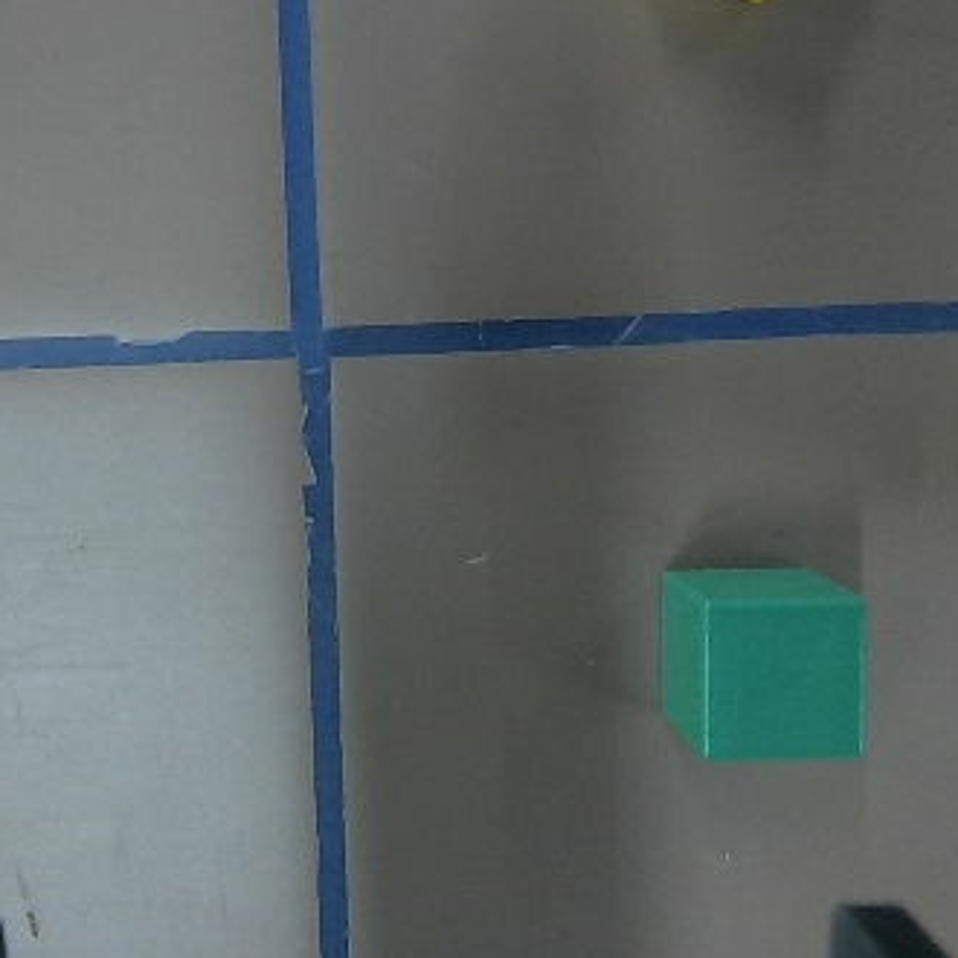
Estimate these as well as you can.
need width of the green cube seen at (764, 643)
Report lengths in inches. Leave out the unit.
2.4

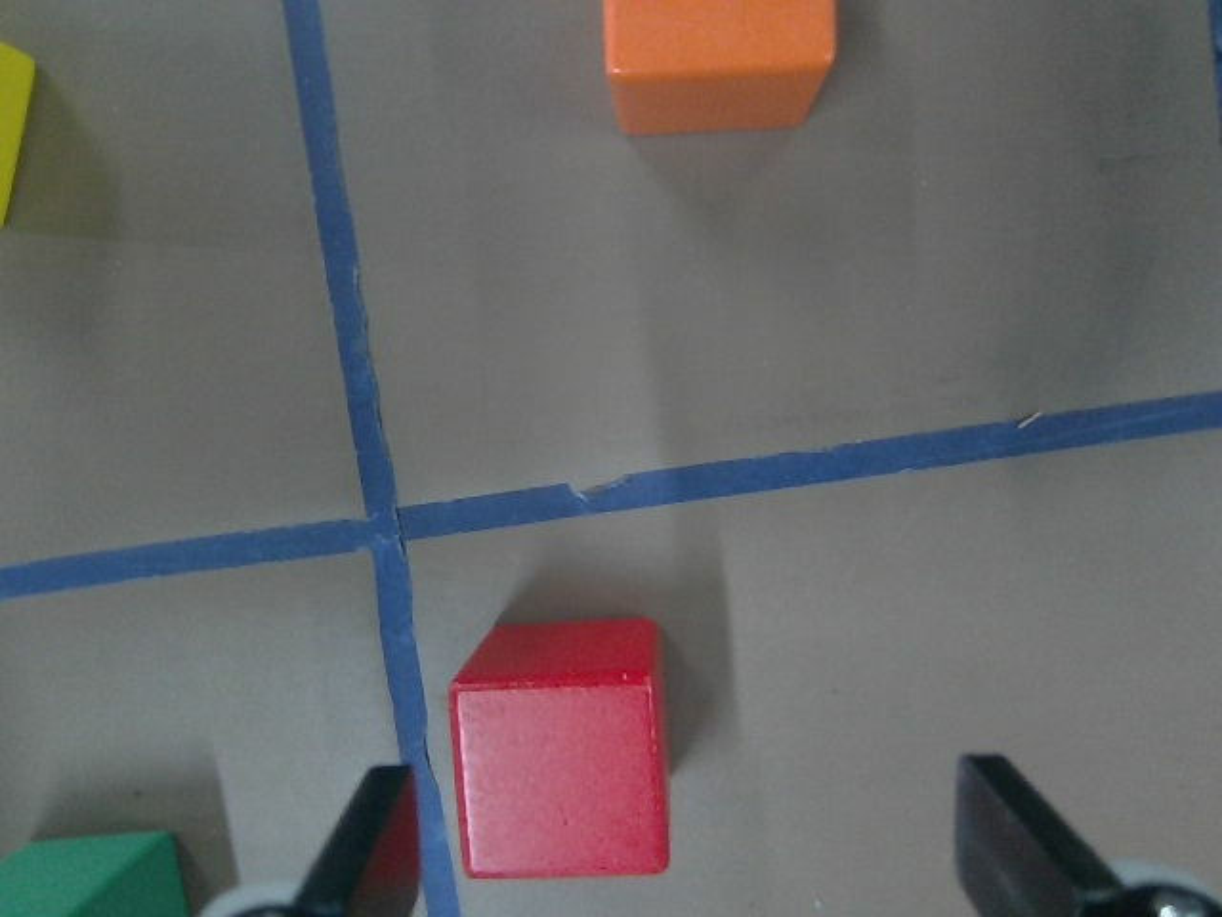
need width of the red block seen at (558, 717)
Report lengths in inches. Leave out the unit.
1.9

